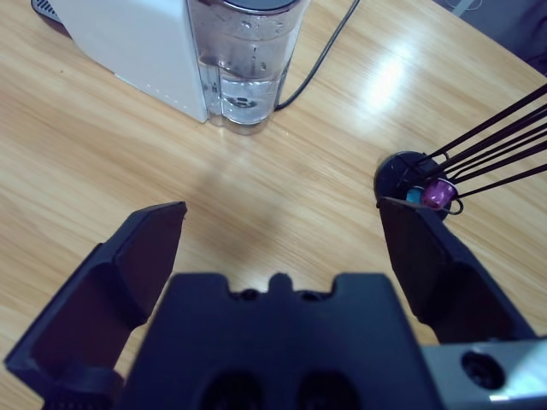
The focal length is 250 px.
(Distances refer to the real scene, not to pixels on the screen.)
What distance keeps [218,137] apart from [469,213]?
361mm

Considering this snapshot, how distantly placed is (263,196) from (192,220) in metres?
0.088

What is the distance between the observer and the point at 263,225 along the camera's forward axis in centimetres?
30.5

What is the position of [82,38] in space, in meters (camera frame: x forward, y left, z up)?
(0.271, 0.218, 0.196)

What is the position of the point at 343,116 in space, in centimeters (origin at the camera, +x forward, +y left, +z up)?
(35.5, -8.8, 14.0)

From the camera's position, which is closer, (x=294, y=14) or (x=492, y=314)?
(x=492, y=314)

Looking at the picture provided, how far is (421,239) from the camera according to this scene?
8.5 centimetres

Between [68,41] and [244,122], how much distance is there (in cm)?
25.2

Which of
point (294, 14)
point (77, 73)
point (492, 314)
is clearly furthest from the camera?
point (77, 73)

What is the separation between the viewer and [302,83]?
1.161ft

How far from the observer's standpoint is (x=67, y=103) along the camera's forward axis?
295 millimetres

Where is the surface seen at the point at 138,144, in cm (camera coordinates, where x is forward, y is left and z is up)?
(29.9, 16.8, 8.5)

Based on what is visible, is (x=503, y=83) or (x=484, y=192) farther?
(x=503, y=83)

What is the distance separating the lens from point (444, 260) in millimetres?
73

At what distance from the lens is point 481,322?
0.211ft

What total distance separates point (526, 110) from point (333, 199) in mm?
394

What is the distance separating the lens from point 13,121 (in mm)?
280

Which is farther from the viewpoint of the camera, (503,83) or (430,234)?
(503,83)

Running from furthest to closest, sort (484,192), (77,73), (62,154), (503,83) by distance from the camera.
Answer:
(503,83) > (484,192) > (77,73) > (62,154)

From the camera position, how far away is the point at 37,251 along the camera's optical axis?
259 mm

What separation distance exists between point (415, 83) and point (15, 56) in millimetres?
544

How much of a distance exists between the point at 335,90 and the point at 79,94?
1.070 ft

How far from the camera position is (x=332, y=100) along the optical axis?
35.7cm
